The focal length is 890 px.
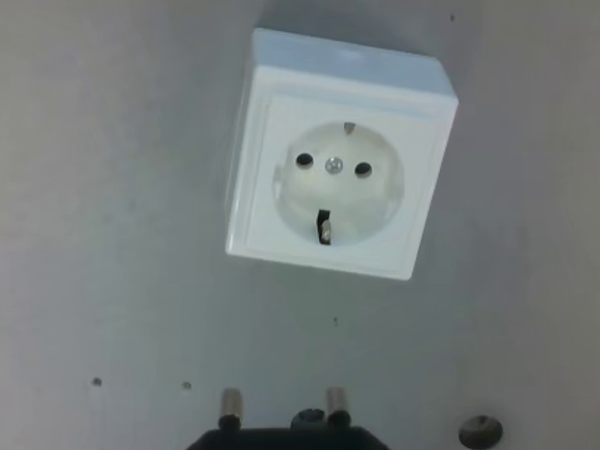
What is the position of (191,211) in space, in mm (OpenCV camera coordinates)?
(-40, -5, 323)

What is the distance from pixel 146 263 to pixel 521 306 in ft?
0.474

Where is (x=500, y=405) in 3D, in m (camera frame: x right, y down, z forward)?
(0.082, 0.073, 0.360)

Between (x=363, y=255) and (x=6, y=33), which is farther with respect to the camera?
(x=6, y=33)

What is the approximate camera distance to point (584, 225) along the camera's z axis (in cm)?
33.1

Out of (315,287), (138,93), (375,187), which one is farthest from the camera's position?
(315,287)

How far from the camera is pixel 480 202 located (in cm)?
32.5

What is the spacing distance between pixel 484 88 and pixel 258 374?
13.9 centimetres

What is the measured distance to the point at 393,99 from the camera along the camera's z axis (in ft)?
0.857

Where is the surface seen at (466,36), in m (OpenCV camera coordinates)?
(0.056, -0.063, 0.303)

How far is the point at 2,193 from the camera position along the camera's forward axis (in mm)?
319

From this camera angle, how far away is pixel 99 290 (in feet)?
1.097

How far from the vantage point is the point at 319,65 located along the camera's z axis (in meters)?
0.270

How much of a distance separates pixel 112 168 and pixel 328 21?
0.300ft

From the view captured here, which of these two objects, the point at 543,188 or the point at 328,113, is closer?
the point at 328,113

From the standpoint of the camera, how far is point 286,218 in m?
0.274

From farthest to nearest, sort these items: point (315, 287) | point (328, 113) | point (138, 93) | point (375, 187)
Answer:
1. point (315, 287)
2. point (138, 93)
3. point (375, 187)
4. point (328, 113)

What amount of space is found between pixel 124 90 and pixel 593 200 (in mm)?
172

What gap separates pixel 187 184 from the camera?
1.048 feet

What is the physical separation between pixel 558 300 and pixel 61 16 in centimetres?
20.8

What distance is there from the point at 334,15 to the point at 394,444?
0.176 meters

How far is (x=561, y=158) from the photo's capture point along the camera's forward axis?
320mm

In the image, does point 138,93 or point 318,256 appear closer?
point 318,256
